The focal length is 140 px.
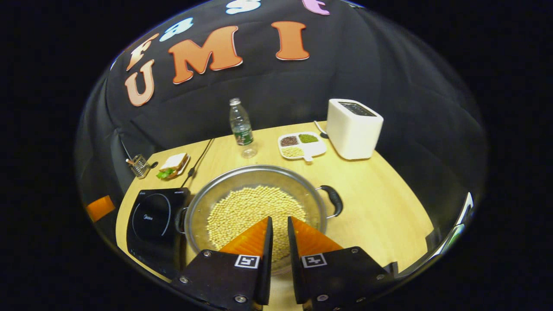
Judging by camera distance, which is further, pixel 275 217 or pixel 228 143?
pixel 228 143

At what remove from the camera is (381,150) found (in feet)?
2.291

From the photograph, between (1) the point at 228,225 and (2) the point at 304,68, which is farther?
(2) the point at 304,68

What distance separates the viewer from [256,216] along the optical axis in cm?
26.8

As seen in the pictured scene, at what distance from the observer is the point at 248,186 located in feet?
1.072

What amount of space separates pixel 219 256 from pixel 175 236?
9.78 inches

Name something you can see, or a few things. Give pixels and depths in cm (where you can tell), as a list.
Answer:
- pot [255,207]: 28.6 cm
- induction cooktop [151,220]
- table [380,207]: 23.3 cm

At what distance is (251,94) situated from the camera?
573mm

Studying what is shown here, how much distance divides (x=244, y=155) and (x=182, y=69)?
57.6 cm

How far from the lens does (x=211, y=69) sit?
44.8cm

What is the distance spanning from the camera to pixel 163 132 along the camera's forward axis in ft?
2.031

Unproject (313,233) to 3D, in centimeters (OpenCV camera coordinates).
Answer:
(3.3, 7.5, 10.3)

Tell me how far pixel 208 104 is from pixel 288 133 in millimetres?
417

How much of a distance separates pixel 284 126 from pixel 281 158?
0.257 meters

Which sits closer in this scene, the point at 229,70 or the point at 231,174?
the point at 231,174

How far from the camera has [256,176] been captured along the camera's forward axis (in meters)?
0.318

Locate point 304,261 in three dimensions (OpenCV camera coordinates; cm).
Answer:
(1.7, 7.1, 6.1)

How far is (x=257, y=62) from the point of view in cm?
46.7
